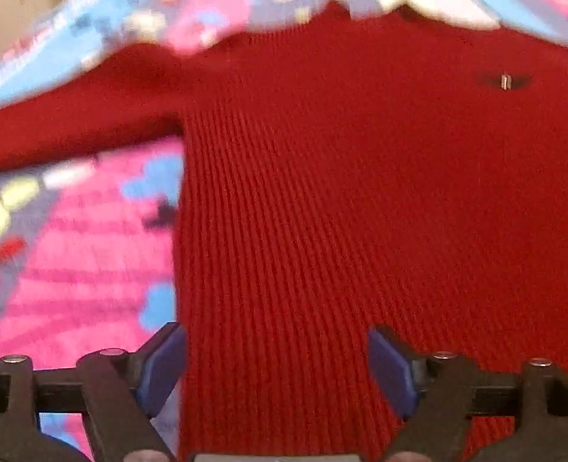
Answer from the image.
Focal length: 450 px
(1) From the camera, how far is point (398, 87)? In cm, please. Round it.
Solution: 39 cm
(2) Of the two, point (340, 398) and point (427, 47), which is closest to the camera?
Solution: point (340, 398)
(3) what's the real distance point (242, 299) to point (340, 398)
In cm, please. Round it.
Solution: 8 cm
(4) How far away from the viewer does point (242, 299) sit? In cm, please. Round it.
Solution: 23 cm
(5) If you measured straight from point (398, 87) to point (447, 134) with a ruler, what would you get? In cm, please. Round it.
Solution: 8 cm
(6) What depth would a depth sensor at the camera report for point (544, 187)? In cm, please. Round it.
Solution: 30 cm
